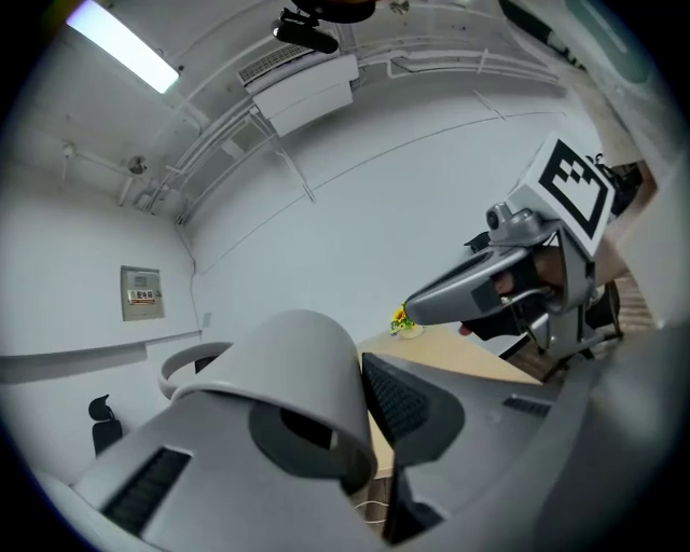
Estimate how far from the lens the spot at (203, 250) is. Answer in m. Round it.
Close to 1.6 m.
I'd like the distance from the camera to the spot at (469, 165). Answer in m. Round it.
Estimated at 1.1 m.
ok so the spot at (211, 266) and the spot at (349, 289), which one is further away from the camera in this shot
It would be the spot at (211, 266).
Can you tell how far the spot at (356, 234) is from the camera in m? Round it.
Estimated at 1.3 m.
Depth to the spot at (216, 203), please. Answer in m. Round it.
Estimated at 1.6 m.
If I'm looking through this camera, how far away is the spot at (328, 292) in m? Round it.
The camera is 1.3 m from the spot at (328, 292).
